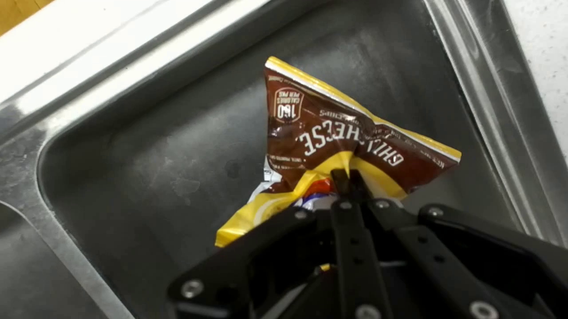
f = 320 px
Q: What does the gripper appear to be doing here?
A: It seems to be picking up or putting down a snack bag in a sink.
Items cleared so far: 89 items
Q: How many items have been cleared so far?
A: 89 items
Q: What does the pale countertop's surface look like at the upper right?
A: It is whitish with fine speckles.
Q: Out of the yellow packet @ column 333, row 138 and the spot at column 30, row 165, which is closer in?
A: the yellow packet @ column 333, row 138
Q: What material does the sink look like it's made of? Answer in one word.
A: Metal
